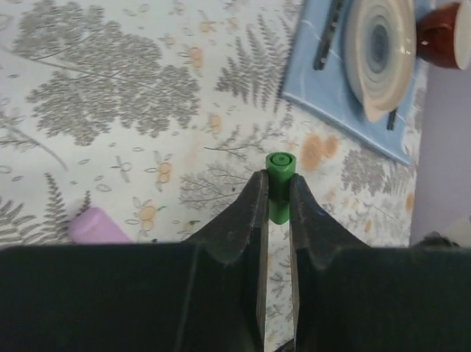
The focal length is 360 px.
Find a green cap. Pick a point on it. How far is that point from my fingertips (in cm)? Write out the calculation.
Where the fingertips would meet: pixel (278, 181), depth ≈ 14.9 cm
Green cap: pixel (280, 162), depth ≈ 14.2 cm
Ahead = object depth - fingertip depth = 14.2 - 14.9 = -0.7 cm
Right of the fingertips ≈ 0.1 cm
Down from the fingertips ≈ -0.8 cm
Total distance = √(ahead² + right² + down²) = √((-0.7)² + 0.1² + (-0.8)²) = 1.1 cm
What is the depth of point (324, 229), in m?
0.086
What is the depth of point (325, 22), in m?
0.412
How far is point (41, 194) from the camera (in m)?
0.216
